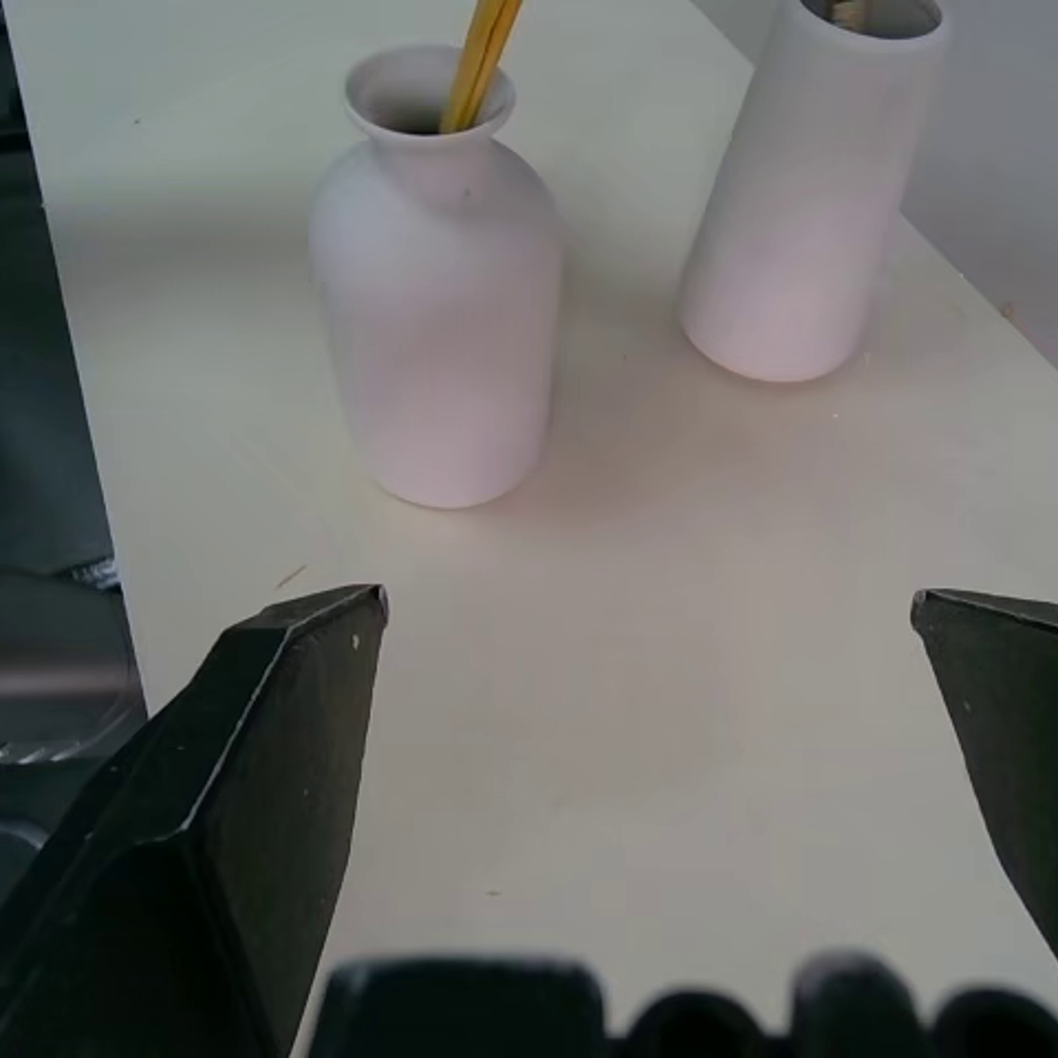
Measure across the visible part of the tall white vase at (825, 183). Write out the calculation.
Actual span ≈ 6.5 cm
Edges: (726, 155), (897, 205)
Apparent span = √((897 - 726)² + (205 - 155)²) = 178 px
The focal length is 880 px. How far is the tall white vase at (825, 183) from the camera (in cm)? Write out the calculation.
Depth = focal length · actual span / apparent span = 880 · 6.5 / 178 = 32.1 cm
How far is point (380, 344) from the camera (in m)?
0.258
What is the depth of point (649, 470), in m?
0.342
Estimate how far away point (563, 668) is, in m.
0.289
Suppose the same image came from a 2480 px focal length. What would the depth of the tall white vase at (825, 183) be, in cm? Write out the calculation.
Depth = focal length · actual span / apparent span = 2480 · 6.5 / 178 = 90.6 cm
